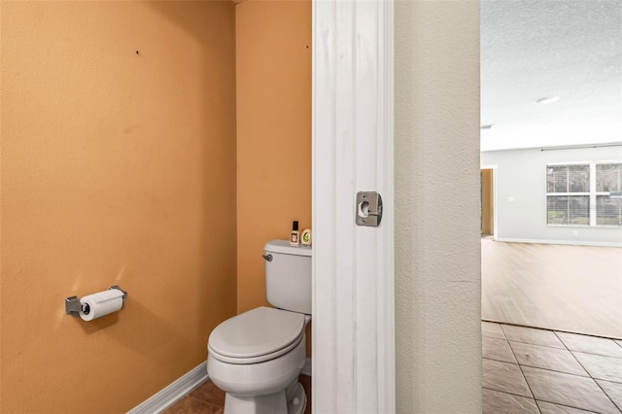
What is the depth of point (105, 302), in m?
1.131
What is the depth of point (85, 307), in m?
1.122
